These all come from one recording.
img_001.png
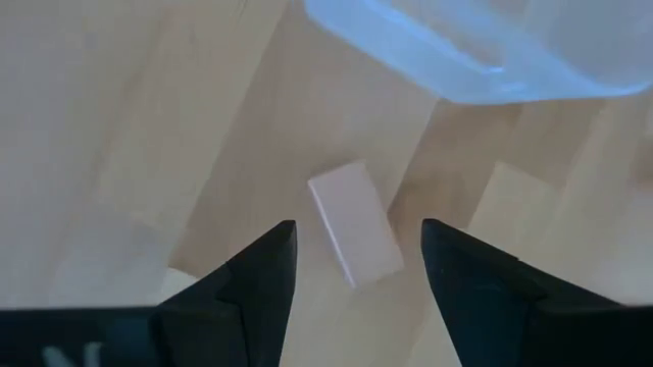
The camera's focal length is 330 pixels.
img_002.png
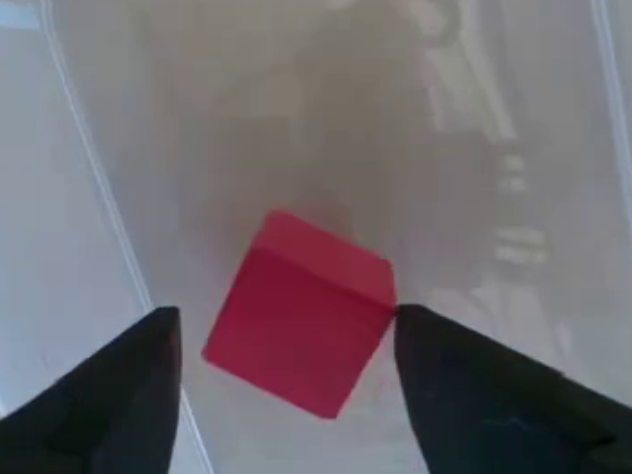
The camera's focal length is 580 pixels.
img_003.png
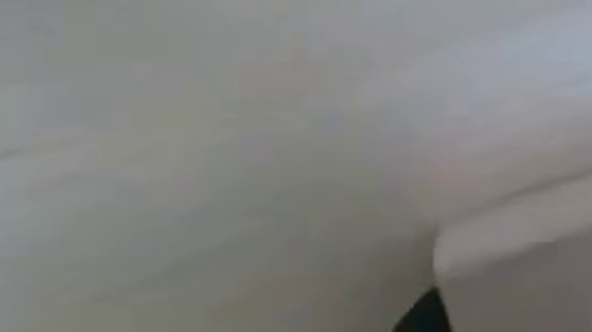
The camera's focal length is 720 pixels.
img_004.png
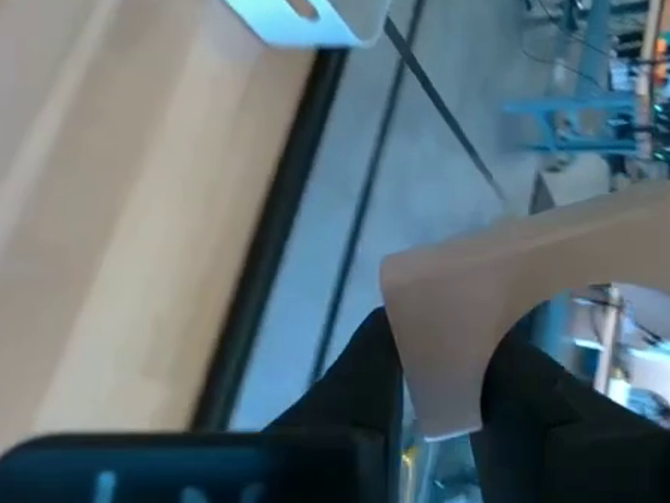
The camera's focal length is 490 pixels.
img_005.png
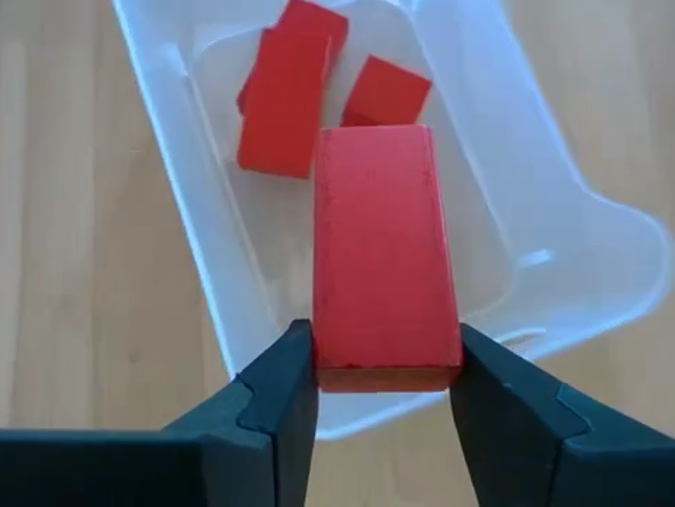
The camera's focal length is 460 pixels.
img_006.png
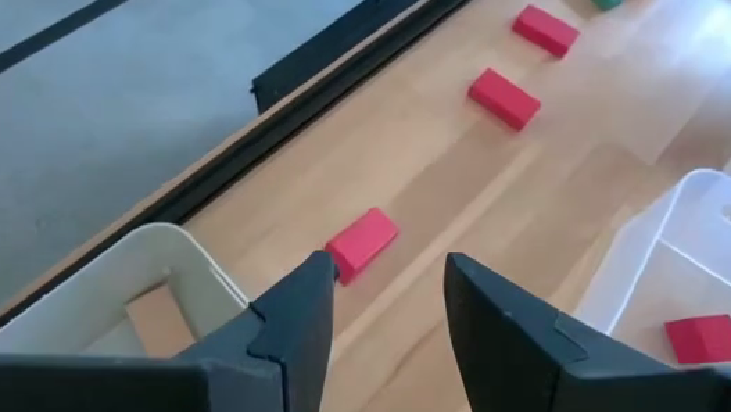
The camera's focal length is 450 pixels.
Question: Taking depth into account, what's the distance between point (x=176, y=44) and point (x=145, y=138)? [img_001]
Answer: That's roughly 1.9 inches.

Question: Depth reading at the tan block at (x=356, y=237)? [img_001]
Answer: Approximately 7.0 inches.

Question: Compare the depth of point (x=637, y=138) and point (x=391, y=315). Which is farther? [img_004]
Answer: I'd go with point (x=637, y=138).

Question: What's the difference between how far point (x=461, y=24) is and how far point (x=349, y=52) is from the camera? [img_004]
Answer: The gap is 86.2 inches.

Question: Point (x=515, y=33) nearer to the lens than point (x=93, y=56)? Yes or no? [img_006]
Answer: Yes

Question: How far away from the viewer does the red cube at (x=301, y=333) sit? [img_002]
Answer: About 4.4 inches from the camera.

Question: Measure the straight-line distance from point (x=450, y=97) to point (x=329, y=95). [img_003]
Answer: 0.7 inches or so.

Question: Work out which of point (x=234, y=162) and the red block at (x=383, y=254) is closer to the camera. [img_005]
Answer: The red block at (x=383, y=254) is closest.

